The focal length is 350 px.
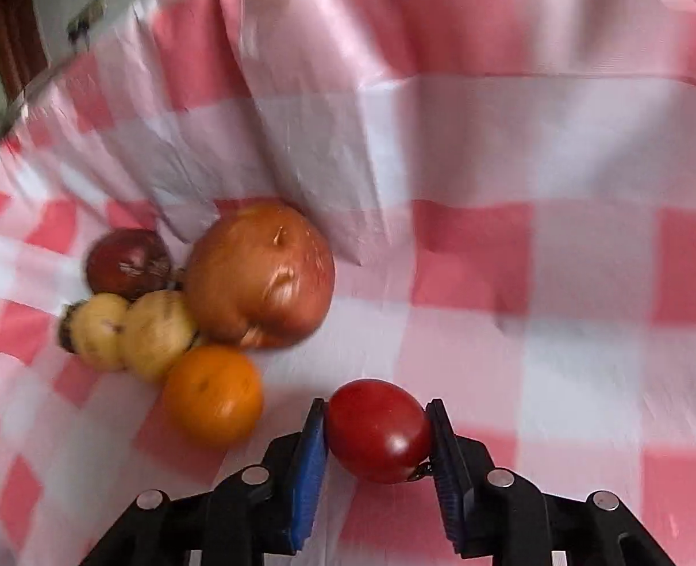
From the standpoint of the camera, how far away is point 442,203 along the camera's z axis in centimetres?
14.2

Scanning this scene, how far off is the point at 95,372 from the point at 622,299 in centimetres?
28.8

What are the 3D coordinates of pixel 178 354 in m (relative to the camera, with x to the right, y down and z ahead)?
(-0.073, 0.028, 0.137)

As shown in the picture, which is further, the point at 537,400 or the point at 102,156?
the point at 102,156

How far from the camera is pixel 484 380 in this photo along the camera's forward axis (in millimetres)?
134

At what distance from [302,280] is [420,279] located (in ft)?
0.213

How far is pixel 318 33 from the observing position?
0.097 metres

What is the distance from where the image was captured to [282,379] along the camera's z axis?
0.153m

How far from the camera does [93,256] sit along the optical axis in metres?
0.182

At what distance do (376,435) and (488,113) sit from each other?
0.108 metres

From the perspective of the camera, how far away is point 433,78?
103mm

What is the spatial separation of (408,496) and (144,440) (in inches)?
4.96

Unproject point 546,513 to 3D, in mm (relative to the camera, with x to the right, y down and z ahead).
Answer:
(40, 46, 52)

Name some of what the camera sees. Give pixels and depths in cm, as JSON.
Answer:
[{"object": "small red tomato", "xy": [377, 439], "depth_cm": 9.1}, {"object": "orange fruit", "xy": [214, 393], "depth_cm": 11.6}, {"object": "big red-brown fruit", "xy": [259, 272], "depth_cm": 12.5}]

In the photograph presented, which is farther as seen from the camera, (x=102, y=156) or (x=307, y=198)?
(x=102, y=156)

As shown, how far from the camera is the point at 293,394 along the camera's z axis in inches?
5.75

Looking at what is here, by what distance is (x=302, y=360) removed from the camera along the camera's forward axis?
6.24 inches

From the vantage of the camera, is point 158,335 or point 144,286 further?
point 144,286
